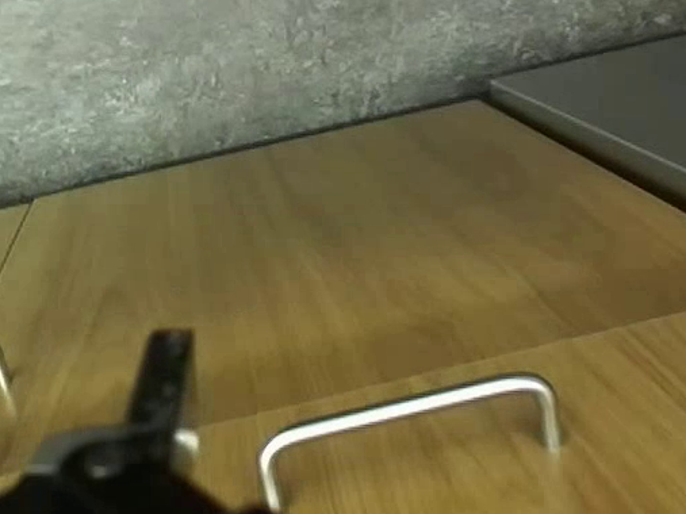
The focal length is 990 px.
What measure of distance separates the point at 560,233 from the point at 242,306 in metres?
0.197

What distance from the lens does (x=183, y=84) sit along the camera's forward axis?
3.422 feet

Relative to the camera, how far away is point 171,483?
0.113 metres

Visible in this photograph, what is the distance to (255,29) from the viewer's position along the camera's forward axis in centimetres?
104.0

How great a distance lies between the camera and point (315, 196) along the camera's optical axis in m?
0.778

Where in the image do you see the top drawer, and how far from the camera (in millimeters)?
(637, 453), 354 millimeters

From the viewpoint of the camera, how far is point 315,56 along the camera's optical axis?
1.061 m

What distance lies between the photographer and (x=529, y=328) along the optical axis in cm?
50.2

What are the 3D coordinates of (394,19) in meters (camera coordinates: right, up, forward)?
(0.054, 0.254, 1.065)

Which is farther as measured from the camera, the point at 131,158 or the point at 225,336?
the point at 131,158

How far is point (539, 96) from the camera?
2.884 ft

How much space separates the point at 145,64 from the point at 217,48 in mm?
78

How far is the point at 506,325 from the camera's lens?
509 mm

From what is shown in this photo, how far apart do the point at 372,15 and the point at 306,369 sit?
64.7cm

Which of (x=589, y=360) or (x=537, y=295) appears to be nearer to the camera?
(x=589, y=360)

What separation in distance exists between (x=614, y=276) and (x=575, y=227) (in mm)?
83

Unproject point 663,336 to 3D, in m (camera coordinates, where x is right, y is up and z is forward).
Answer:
(0.133, -0.033, 0.428)

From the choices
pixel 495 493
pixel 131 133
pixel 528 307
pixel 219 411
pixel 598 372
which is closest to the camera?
pixel 495 493
